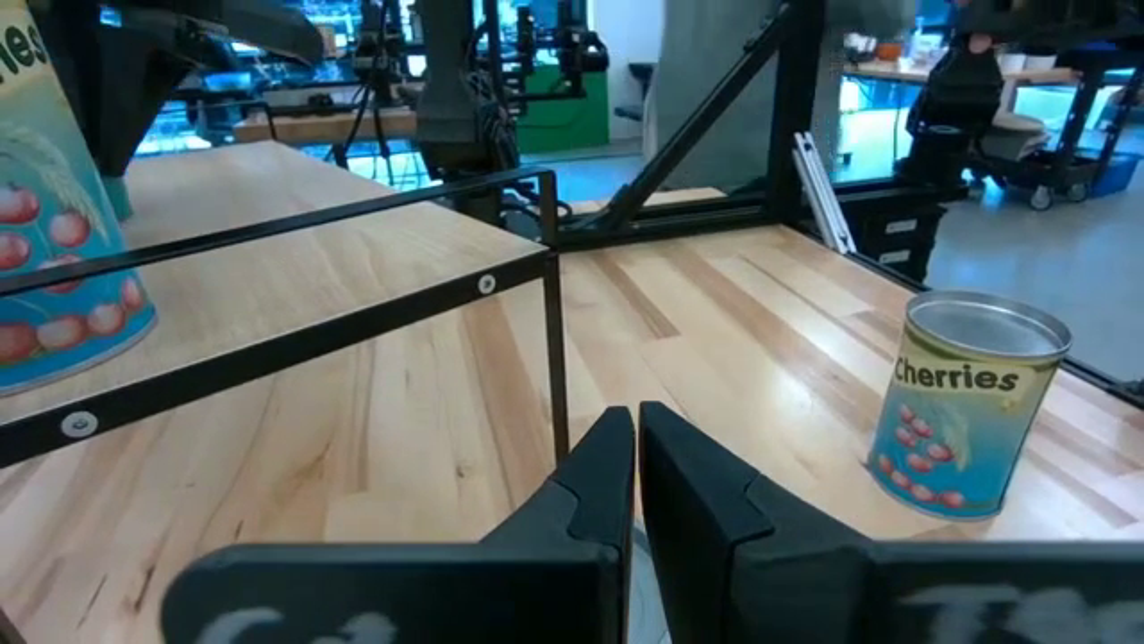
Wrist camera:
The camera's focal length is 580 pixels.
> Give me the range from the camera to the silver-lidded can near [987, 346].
around 0.268 m
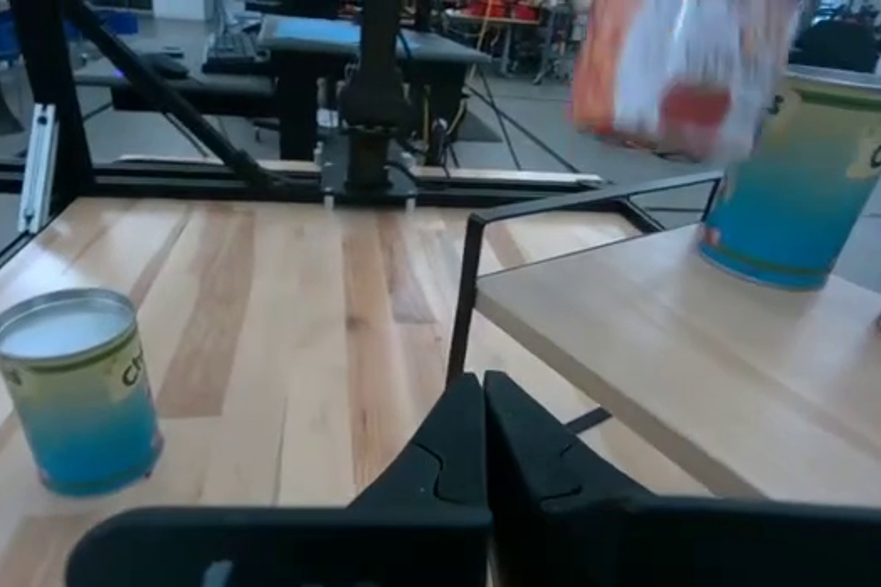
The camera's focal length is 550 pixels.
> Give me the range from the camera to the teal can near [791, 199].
around 0.255 m
